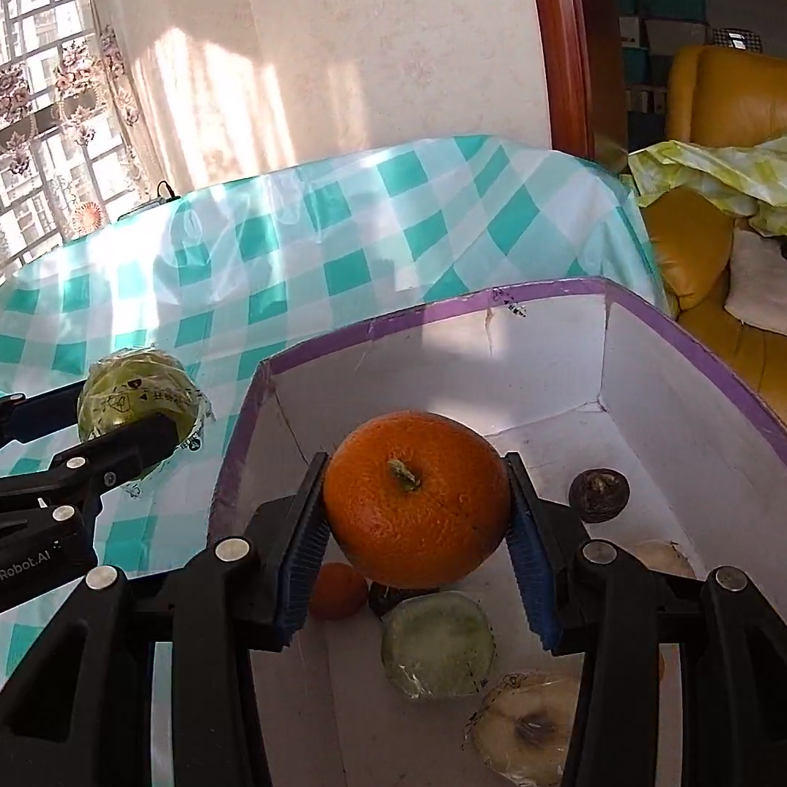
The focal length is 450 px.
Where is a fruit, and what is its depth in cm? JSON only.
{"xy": [415, 491], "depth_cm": 8.9}
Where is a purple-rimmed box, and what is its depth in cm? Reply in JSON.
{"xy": [566, 372], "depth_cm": 32.6}
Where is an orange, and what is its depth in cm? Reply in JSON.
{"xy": [342, 590], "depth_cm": 22.7}
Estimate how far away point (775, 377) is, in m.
0.598
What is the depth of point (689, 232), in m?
0.773
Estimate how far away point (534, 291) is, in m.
0.292
